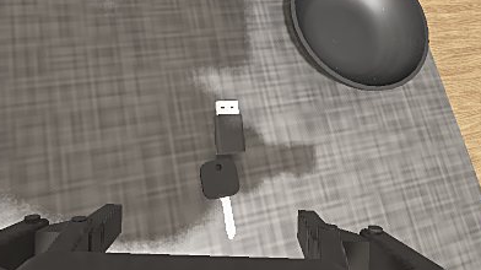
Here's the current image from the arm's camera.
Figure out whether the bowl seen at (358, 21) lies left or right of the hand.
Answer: right
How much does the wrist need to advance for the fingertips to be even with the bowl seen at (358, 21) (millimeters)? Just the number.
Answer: 154
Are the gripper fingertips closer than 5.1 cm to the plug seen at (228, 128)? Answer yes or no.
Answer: no
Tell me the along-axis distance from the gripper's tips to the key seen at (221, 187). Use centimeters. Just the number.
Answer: 8.4
